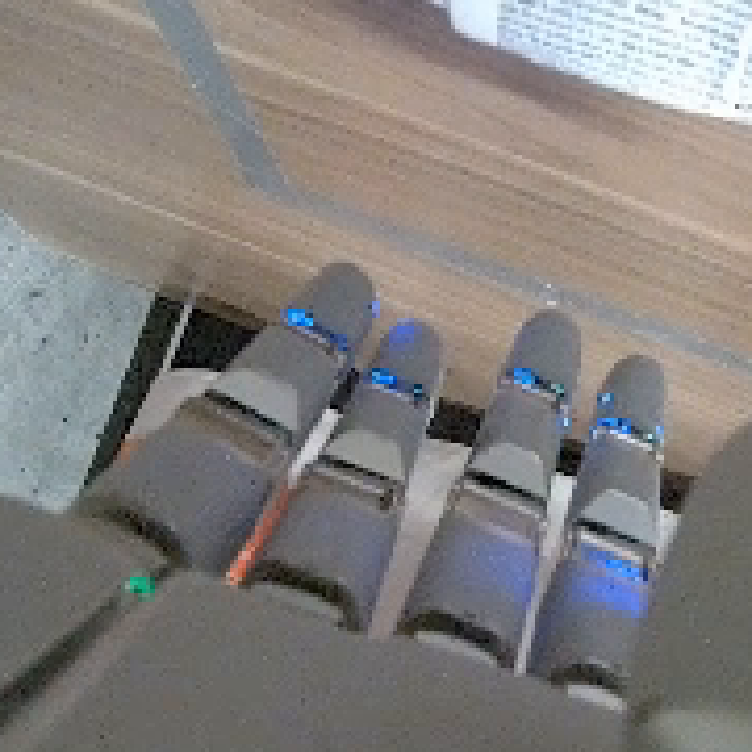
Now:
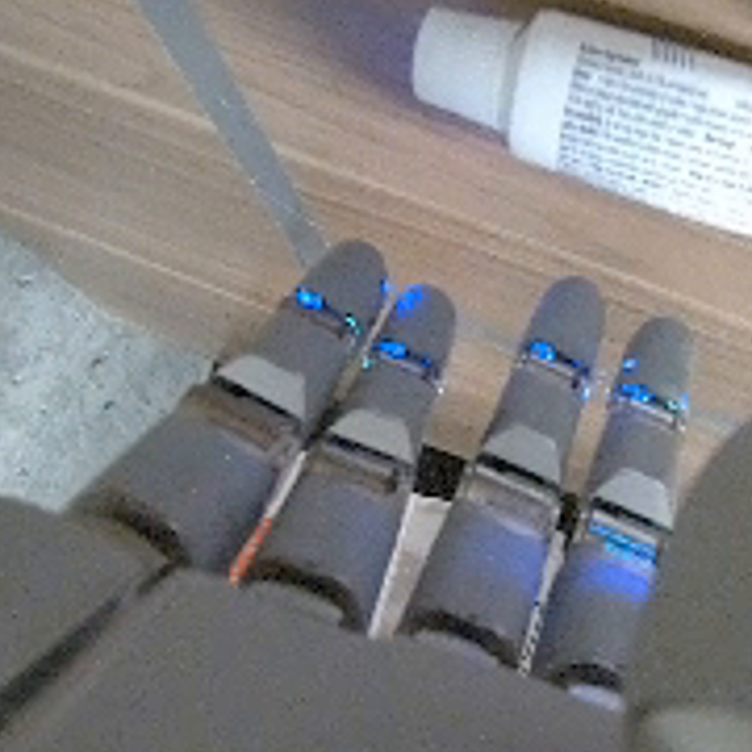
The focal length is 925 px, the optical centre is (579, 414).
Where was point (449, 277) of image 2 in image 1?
[395, 186]
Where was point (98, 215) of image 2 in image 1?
[33, 131]
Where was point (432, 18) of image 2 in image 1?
out of view
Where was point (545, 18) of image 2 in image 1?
out of view
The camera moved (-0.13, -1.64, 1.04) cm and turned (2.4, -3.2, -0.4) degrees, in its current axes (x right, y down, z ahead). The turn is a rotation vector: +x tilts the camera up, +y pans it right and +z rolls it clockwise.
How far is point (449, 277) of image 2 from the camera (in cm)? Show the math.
In image 1: (395, 186)
Lens distortion: small, but non-square pixels can throw off triangulation
Depth ≈ 30.9 cm
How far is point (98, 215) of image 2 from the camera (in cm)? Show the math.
In image 1: (33, 131)
Lens distortion: small, but non-square pixels can throw off triangulation
Depth ≈ 40.6 cm
